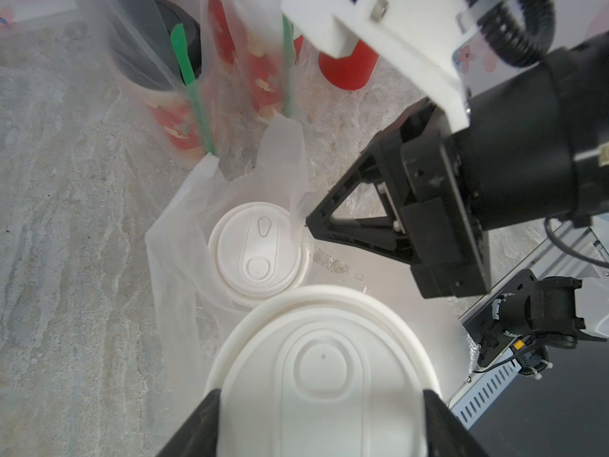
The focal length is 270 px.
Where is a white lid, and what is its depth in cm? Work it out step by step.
Position in the image: (323, 372)
Edge pixels: (207, 385), (438, 385)
Size in the image = 438 − 207 = 231 px
Physical size ≈ 7.8 cm
Depth = focal length × physical size ÷ size in the image = 270 × 7.8 ÷ 231 = 9.1 cm
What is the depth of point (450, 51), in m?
0.099
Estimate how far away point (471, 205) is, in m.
0.113
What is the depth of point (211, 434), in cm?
7.7
